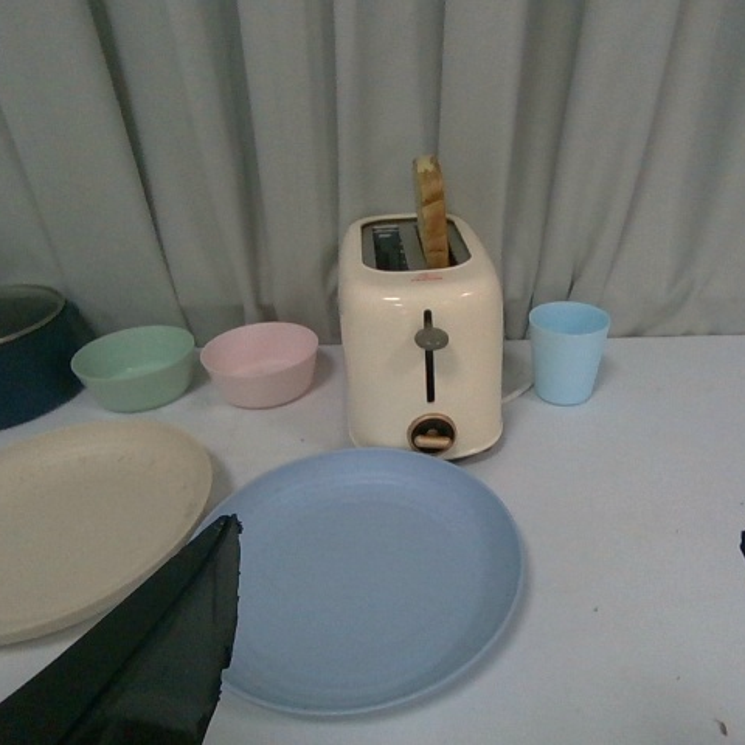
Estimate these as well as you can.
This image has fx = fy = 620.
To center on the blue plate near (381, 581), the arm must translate left.
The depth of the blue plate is 16.6 in.
